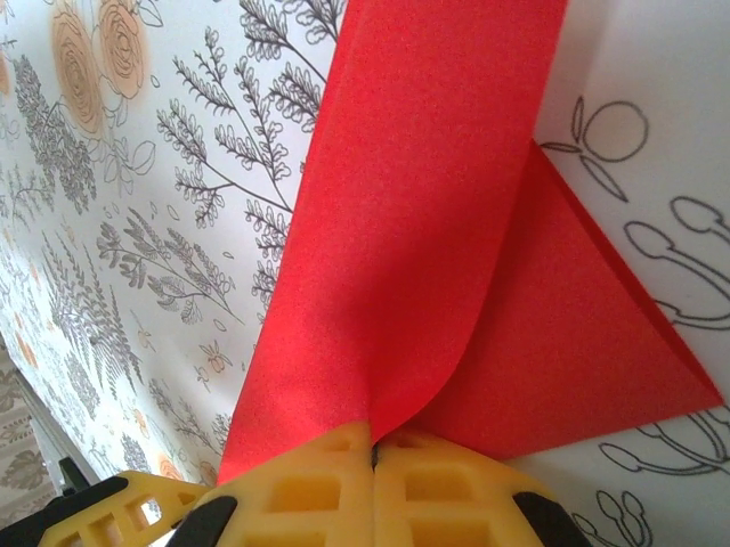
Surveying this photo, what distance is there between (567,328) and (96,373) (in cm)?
29.1

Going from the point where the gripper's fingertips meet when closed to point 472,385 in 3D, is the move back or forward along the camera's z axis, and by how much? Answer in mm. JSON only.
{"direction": "back", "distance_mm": 20}

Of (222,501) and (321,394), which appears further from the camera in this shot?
(321,394)

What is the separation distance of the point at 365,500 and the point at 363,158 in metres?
0.051

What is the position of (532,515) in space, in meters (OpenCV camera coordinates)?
(0.021, 0.032, 0.057)

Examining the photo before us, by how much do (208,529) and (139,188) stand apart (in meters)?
0.122

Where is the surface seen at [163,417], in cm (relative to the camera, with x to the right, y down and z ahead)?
(-9.5, 6.7, 20.5)

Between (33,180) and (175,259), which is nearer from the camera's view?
(175,259)

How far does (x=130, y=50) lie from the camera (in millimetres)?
123

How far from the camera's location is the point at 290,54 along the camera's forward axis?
0.083 meters

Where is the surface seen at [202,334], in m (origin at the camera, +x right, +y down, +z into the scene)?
(-0.055, 0.020, 0.147)

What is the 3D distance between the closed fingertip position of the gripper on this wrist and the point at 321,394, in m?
0.015

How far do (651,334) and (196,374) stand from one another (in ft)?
0.482

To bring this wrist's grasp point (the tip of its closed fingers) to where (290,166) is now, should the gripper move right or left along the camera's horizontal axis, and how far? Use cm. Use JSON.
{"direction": "left", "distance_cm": 1.7}

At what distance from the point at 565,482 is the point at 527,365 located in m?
0.022

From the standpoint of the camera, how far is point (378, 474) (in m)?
0.068

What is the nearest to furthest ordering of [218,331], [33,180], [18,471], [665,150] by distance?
[665,150]
[218,331]
[33,180]
[18,471]

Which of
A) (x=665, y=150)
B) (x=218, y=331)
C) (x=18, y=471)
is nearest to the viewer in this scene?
(x=665, y=150)

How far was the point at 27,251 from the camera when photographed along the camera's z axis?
303mm

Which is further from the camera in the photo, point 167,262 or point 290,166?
point 167,262

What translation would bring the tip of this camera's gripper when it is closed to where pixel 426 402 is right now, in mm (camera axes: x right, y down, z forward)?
(9, -13, -15)

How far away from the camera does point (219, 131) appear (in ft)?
0.348

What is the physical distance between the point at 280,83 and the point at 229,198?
3.5cm

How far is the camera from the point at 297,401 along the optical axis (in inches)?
3.99

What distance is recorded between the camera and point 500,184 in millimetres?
61

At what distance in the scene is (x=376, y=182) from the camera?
0.072 m

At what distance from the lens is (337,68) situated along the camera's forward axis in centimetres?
7.4
